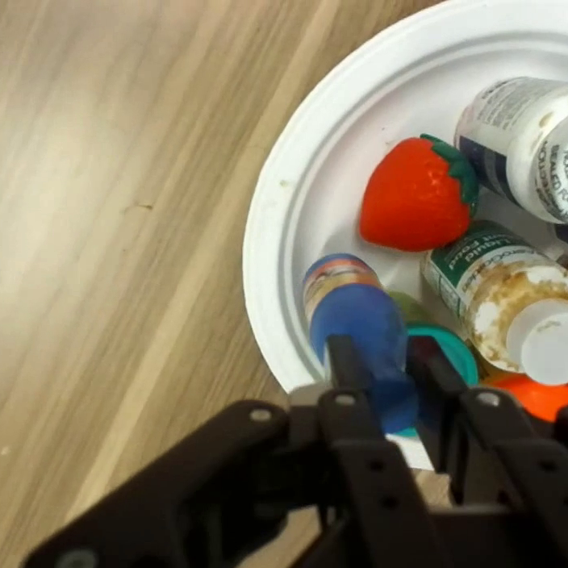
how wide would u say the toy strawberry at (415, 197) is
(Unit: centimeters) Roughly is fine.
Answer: 4 cm
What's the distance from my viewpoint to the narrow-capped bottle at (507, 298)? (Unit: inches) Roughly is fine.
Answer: 8 in
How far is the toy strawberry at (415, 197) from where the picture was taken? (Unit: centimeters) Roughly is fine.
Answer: 22 cm
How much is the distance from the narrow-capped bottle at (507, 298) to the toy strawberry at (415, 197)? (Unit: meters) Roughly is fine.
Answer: 0.05 m
